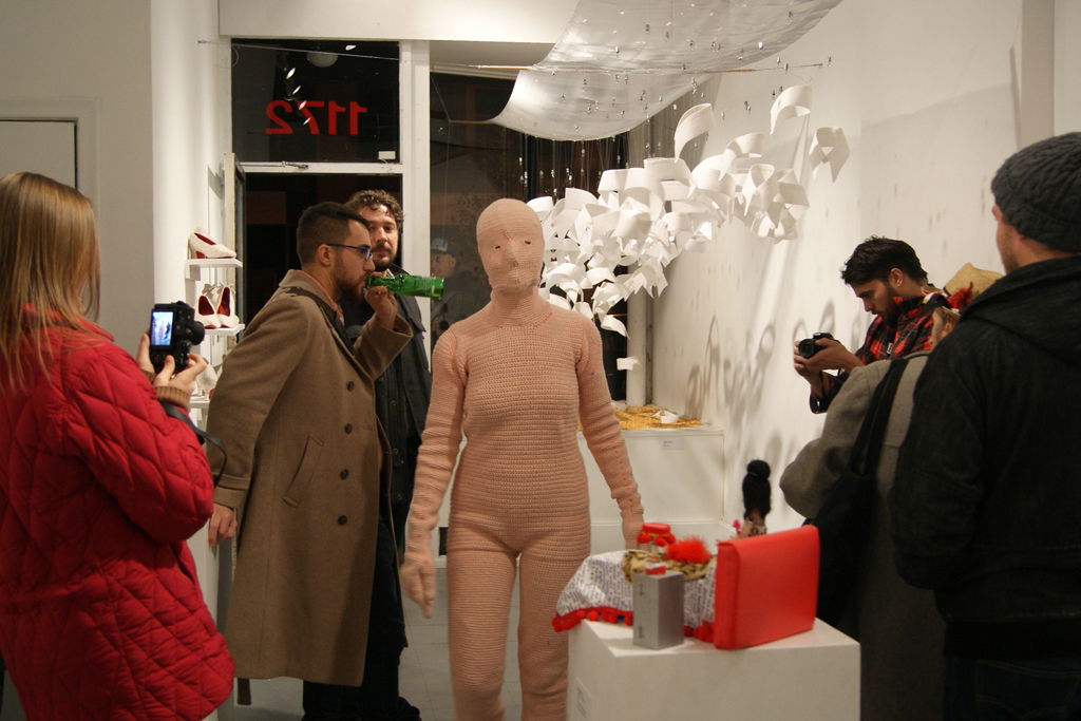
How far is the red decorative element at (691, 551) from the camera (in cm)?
236.0
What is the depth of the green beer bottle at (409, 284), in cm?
336.0
